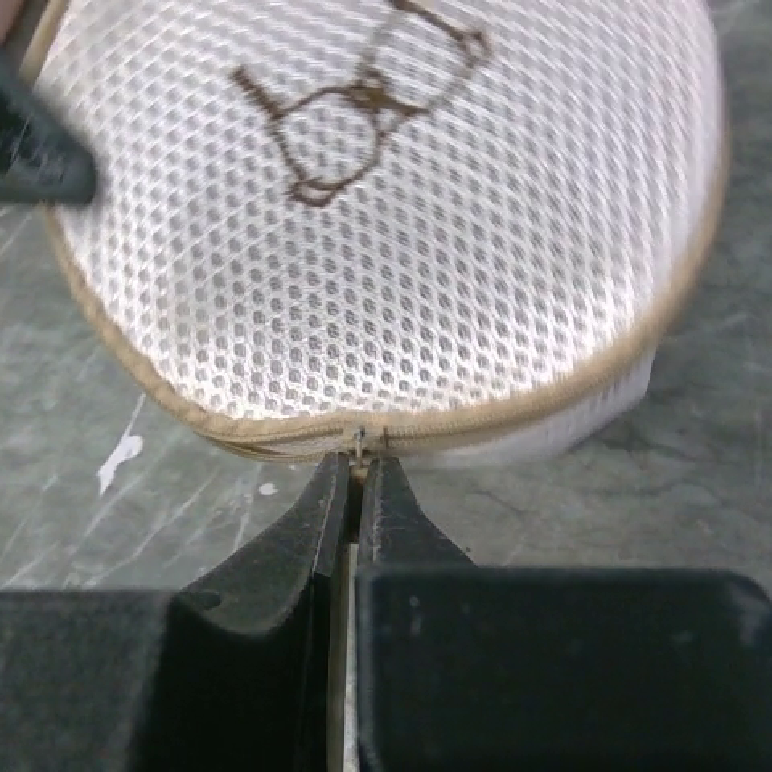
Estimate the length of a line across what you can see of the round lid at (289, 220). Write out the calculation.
Actual size: about 15.0 cm
Edges: (53, 220), (713, 220)
Size in pixels = 713 - 53 = 660 px
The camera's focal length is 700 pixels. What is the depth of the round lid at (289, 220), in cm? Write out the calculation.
Depth = focal length * actual size / size in pixels = 700 * 15.0 / 660 = 15.9 cm
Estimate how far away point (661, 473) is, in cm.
27.0
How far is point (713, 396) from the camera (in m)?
0.273
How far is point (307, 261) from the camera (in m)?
0.156
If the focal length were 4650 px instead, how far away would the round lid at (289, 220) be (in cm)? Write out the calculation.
Depth = focal length * actual size / size in pixels = 4650 * 15.0 / 660 = 105.7 cm
